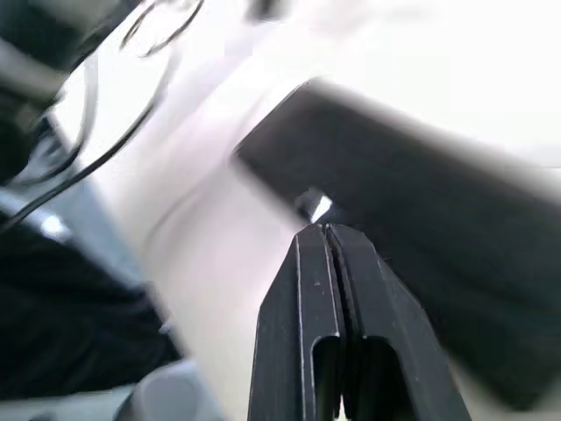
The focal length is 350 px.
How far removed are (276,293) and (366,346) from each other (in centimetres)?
2.0

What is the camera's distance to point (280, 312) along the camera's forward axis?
0.212 feet

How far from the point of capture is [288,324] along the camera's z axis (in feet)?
0.201

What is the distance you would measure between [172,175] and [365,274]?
0.240 m

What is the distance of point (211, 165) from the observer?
0.859ft

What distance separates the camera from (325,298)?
6.4 centimetres

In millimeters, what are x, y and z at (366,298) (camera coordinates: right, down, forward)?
(17, 16, 63)

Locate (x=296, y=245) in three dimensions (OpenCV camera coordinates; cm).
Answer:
(0.5, 0.8, 8.0)

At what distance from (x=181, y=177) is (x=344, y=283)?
229mm

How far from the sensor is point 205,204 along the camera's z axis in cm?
24.3

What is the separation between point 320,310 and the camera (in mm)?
62

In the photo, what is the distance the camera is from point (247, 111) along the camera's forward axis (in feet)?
0.897

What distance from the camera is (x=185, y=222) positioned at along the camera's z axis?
0.246 metres

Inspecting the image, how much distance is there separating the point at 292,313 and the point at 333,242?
23 mm

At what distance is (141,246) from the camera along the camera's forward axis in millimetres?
261

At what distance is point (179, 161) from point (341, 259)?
23.9 centimetres

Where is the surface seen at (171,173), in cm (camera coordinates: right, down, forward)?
(-8.6, -3.0, 28.4)
